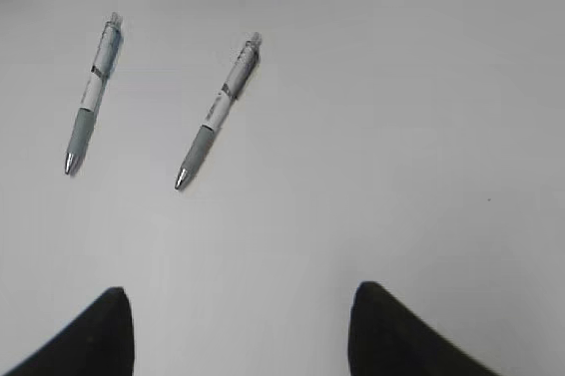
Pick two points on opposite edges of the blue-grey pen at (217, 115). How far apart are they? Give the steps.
Real span: about 14.8 cm
Endpoints: (177, 190), (260, 36)
Span in the image = sqrt((260 - 177)^2 + (190 - 36)^2) = 175 px
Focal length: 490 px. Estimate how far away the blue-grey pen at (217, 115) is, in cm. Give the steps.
Distance = focal length * real span / span in the image = 490 * 14.8 / 175 = 41.4 cm
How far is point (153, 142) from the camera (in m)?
0.39
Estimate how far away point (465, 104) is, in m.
0.38
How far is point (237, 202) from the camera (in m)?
0.37
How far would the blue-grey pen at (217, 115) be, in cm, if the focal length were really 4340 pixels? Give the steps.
Distance = focal length * real span / span in the image = 4340 * 14.8 / 175 = 367.0 cm
